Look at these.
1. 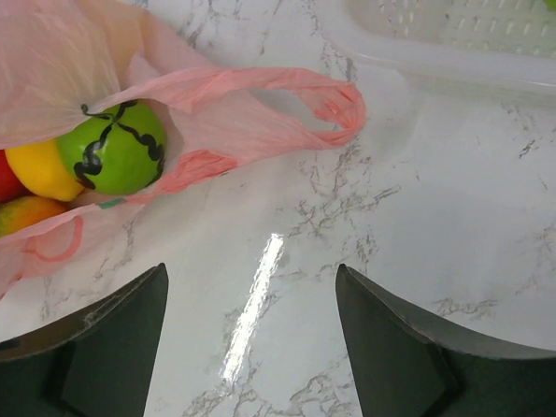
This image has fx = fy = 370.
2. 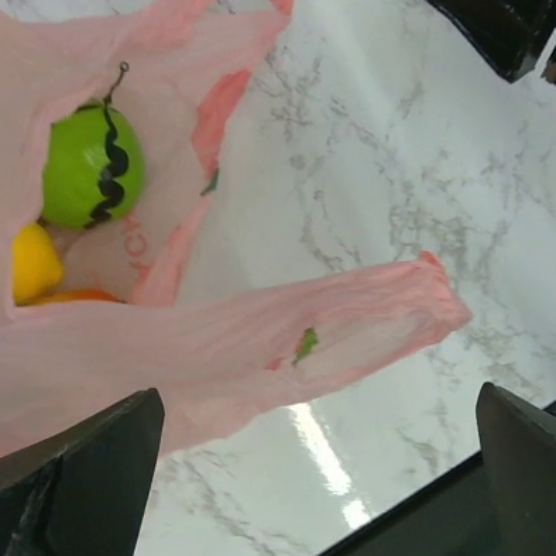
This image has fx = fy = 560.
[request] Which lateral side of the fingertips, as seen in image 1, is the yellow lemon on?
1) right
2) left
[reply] 2
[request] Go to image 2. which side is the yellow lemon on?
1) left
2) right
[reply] 1
